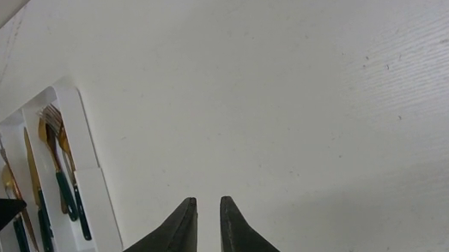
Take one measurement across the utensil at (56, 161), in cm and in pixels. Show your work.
Actual size ≈ 17.1 cm
Edges: (40, 118), (78, 218)
Size in pixels = √((78 - 40)² + (218 - 118)²) = 107 px
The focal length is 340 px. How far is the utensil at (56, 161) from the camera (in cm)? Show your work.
Depth = focal length · actual size / size in pixels = 340 · 17.1 / 107 = 54.3 cm
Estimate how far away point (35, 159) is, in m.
0.536
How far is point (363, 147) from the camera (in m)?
0.305
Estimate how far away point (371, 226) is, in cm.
30.7
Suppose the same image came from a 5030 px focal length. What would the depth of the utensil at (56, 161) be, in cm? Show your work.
Depth = focal length · actual size / size in pixels = 5030 · 17.1 / 107 = 803.9 cm
